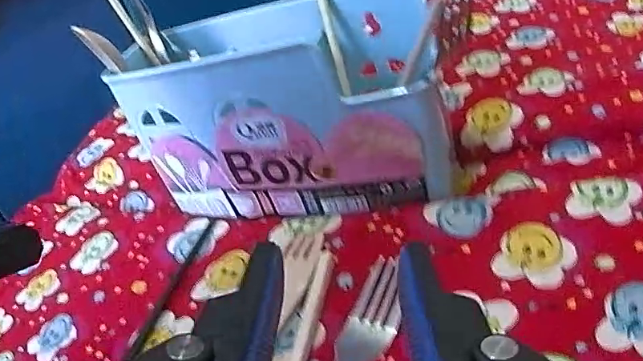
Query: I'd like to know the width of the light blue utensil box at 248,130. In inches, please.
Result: 5.0
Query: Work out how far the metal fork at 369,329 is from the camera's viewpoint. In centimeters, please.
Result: 20.6
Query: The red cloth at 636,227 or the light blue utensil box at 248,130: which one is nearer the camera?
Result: red cloth
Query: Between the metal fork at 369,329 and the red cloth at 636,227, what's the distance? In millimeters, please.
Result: 134
